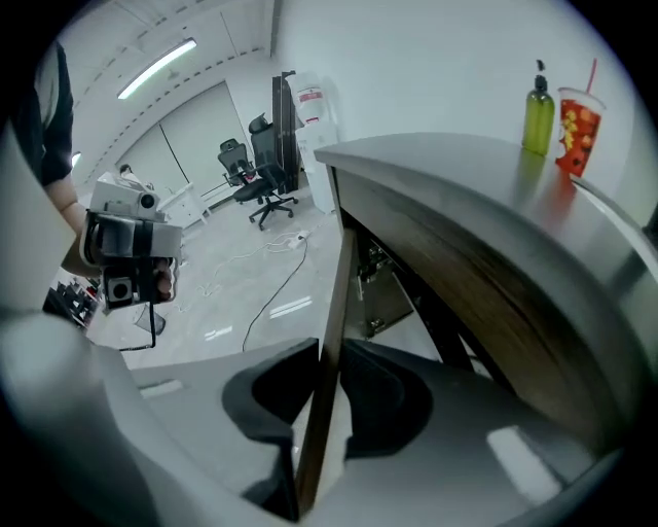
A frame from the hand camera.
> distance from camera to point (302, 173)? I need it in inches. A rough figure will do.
107 inches.
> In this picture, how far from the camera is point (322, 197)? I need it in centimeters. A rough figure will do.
146 centimeters.
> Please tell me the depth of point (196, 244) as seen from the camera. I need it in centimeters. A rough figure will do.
193 centimeters.
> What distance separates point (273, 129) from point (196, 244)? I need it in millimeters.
1947 millimeters.
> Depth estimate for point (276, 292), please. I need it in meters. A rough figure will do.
1.03 meters.
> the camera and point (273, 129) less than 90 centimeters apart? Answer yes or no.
No.
